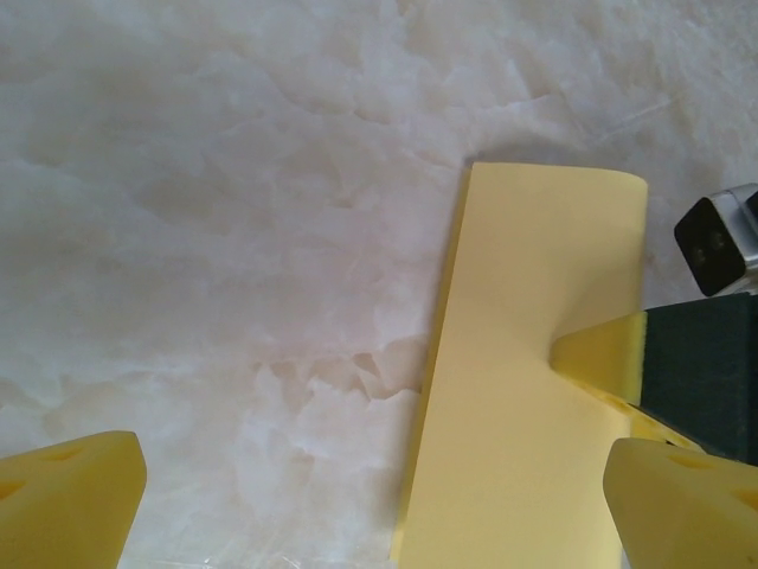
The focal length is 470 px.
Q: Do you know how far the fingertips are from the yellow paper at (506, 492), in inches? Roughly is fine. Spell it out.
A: Five inches.
